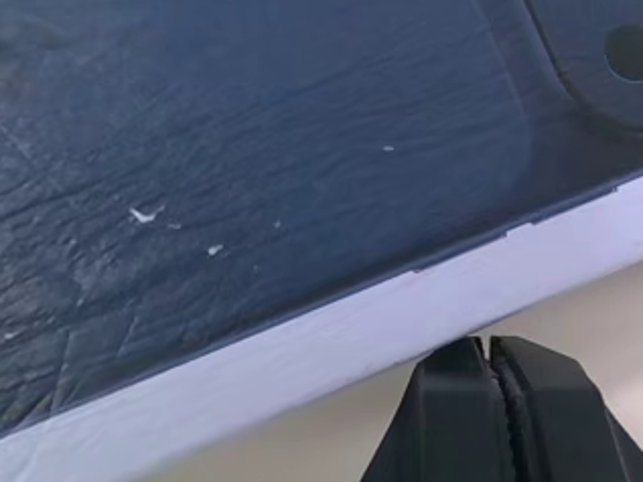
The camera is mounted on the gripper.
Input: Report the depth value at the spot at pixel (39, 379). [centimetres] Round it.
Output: roughly 9 cm
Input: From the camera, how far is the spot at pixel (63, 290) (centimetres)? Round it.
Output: roughly 9 cm
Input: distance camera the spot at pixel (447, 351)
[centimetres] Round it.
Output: roughly 9 cm
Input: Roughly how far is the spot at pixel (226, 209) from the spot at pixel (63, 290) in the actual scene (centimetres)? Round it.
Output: roughly 2 cm
